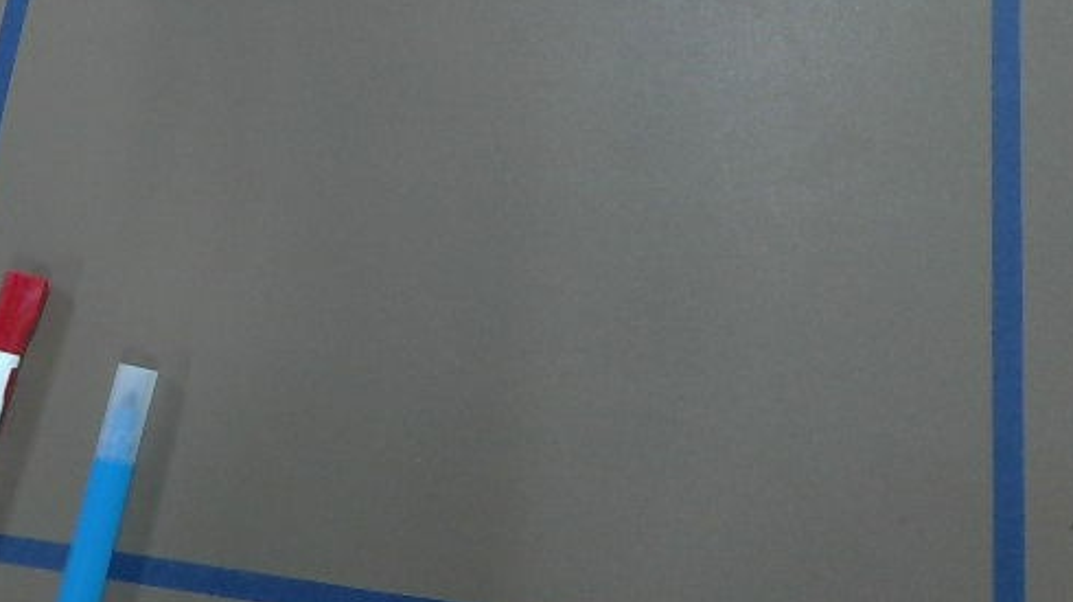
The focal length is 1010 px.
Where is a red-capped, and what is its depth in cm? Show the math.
Position in the image: (20, 303)
Edge pixels: (6, 350), (29, 275)
Size in pixels = sqrt((29 - 6)^2 + (350 - 275)^2) = 78 px
Physical size: about 3.0 cm
Distance from the camera = focal length * physical size / size in pixels = 1010 * 3.0 / 78 = 38.8 cm
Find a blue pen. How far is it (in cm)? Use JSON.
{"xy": [99, 526], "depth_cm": 36.7}
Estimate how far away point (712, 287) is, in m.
0.373
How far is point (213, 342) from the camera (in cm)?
39.1
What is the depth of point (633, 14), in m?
0.403
